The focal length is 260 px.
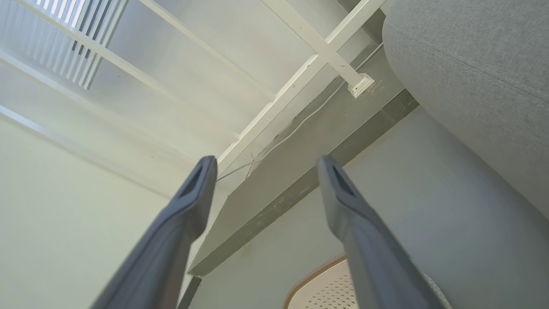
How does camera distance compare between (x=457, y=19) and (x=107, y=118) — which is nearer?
(x=457, y=19)

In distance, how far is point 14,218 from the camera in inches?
30.57

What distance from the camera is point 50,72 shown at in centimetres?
77.1

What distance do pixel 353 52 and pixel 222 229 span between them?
0.874 meters

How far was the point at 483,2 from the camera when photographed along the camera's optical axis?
25.3cm

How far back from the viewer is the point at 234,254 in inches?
40.33

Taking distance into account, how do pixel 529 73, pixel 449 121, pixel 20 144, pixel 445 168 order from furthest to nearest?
pixel 20 144, pixel 445 168, pixel 449 121, pixel 529 73

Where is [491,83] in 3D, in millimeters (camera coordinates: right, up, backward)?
(203, 66, -238)

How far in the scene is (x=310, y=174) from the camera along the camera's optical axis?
0.808 m

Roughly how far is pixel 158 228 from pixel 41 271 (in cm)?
114.9

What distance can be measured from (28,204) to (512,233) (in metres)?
1.290

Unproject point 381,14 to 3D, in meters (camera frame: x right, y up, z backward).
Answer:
(0.363, 0.473, -0.841)

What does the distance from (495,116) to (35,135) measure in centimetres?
118.8

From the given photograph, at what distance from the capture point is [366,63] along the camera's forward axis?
2.808ft

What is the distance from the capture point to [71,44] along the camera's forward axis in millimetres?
730

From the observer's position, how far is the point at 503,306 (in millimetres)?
386

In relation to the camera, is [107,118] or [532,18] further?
[107,118]

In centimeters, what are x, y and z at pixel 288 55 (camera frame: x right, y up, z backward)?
(5.5, 38.6, -96.3)

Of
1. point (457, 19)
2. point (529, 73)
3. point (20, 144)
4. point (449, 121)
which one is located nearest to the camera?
point (529, 73)

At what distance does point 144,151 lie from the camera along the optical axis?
995 millimetres

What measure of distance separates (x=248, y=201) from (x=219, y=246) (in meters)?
0.208

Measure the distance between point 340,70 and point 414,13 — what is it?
409 millimetres
